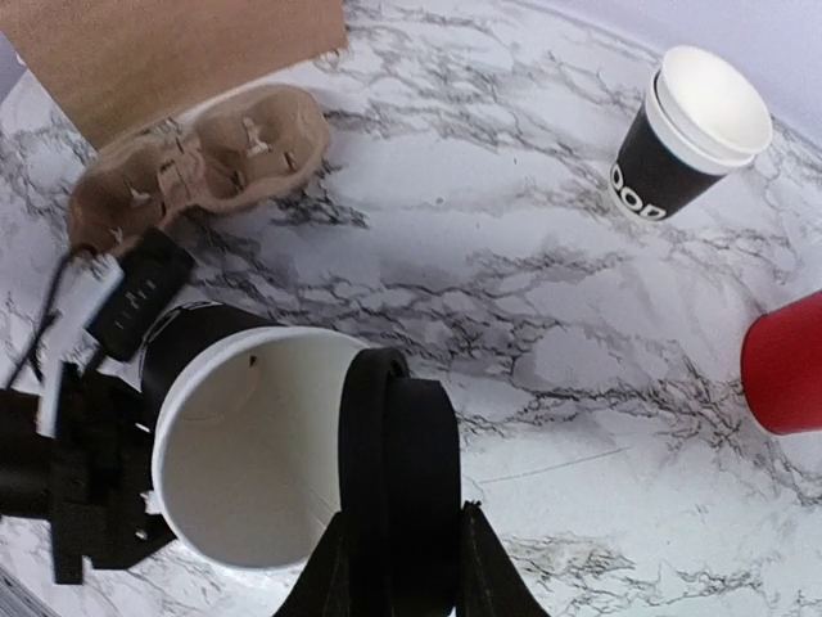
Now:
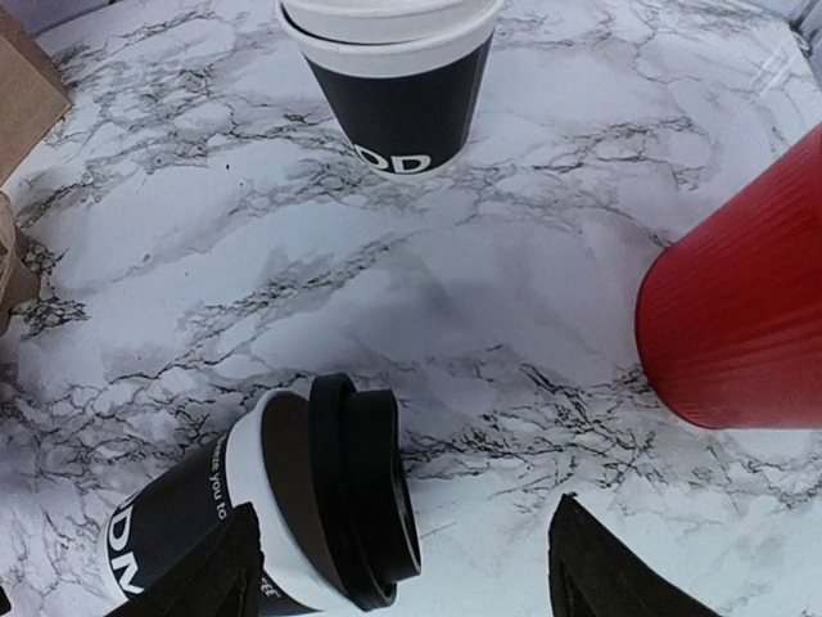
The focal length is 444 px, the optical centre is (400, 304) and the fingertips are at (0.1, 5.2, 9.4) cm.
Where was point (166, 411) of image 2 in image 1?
[443, 322]
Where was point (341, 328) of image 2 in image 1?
[588, 300]
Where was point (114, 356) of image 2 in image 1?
[396, 267]
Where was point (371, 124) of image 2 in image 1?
[647, 178]
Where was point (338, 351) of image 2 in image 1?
[585, 314]
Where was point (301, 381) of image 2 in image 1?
[558, 327]
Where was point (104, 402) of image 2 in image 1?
[375, 301]
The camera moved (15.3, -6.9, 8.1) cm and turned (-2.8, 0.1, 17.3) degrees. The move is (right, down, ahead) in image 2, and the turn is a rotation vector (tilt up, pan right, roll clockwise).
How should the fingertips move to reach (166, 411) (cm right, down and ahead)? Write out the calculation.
Same point in image 1: (443, 322)
Lens distortion: too large to triangulate
Depth ≈ 21.1 cm
Right of the camera ≈ -12.5 cm
Down from the camera ≈ 5.8 cm
From the fingertips = (right, down, depth) − fingertips = (-12.5, 5.8, 21.1) − (0.1, 5.2, 9.4) = (-12.6, 0.6, 11.7) cm
Between the fingers? no
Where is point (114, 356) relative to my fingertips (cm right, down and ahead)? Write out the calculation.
Same point in image 1: (396, 267)
Lens distortion: too large to triangulate
Depth ≈ 22.1 cm
Right of the camera ≈ -16.6 cm
Down from the camera ≈ 3.0 cm
From the fingertips = (right, down, depth) − fingertips = (-16.6, 3.0, 22.1) − (0.1, 5.2, 9.4) = (-16.7, -2.2, 12.7) cm
Between the fingers? no
